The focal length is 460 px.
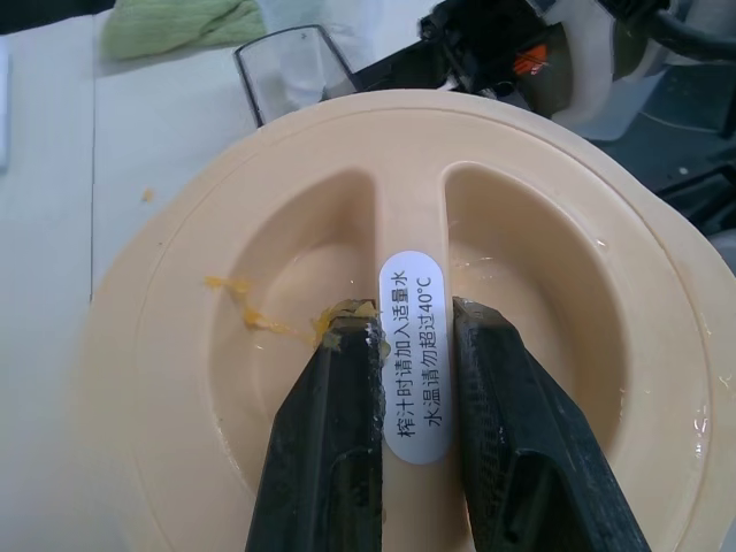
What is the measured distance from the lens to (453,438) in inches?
3.20

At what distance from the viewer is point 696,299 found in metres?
0.100

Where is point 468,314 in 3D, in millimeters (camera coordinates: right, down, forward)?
(20, 7, 87)

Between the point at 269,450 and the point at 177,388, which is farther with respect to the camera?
the point at 177,388

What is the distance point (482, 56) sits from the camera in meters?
0.183

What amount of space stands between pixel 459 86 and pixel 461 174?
10.5 centimetres

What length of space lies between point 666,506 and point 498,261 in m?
0.064

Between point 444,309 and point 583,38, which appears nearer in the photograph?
point 444,309

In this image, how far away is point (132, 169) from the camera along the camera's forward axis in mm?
373

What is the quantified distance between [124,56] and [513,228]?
1.548 feet

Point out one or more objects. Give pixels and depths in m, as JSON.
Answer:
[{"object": "white label", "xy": [412, 357], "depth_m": 0.086}, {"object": "cream lid", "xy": [575, 288], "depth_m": 0.109}, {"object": "central ridge", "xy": [409, 220], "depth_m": 0.102}]

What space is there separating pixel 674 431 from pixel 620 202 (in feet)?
0.177

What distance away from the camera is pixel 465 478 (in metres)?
0.078

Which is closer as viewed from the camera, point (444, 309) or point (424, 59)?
point (444, 309)

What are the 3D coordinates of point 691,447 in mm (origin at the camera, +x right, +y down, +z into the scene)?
(65, 34, 89)

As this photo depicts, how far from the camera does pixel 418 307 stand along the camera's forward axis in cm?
9.1

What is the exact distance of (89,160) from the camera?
15.02 inches

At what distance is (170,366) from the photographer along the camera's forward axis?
0.095 metres
